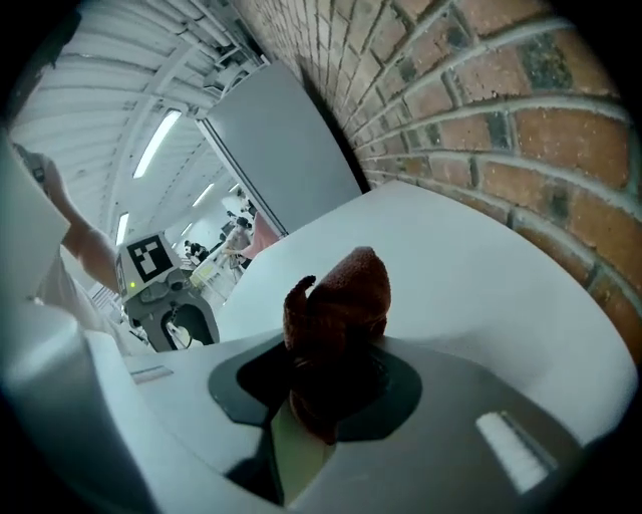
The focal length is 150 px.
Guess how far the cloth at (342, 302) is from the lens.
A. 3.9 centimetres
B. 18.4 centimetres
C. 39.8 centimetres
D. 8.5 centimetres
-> D.
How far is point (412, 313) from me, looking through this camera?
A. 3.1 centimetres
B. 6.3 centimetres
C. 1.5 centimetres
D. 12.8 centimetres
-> D.
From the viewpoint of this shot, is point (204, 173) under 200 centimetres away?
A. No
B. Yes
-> A.
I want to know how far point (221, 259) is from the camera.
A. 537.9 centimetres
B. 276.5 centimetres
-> B.
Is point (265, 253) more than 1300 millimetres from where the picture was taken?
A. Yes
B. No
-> B.
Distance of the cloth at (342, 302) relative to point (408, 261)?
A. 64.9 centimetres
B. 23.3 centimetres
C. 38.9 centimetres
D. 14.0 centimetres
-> D.
